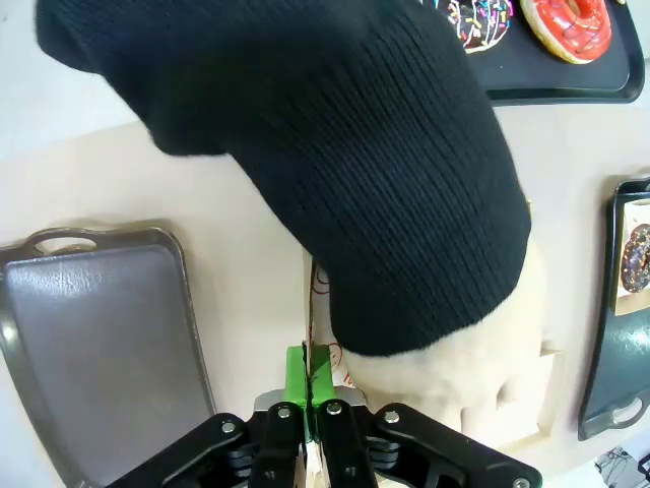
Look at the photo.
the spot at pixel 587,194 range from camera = 36.4 centimeters
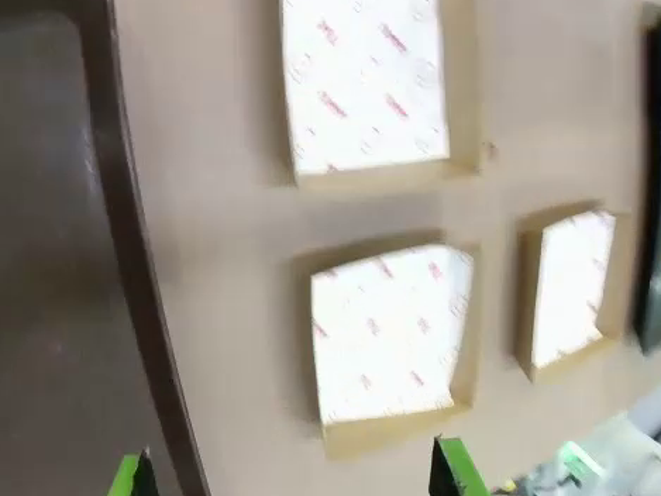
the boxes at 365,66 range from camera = 30.8 centimeters
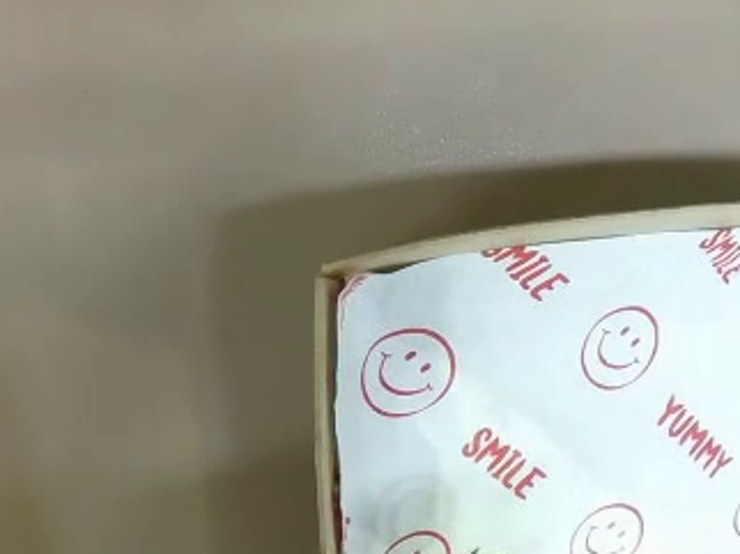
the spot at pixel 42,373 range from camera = 14.8 centimeters
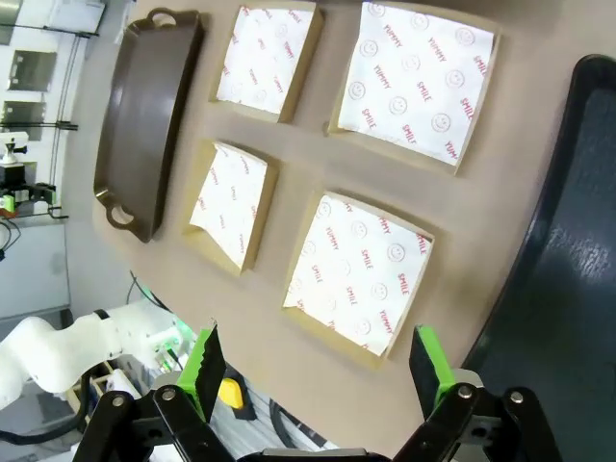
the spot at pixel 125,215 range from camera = 62.4 centimeters
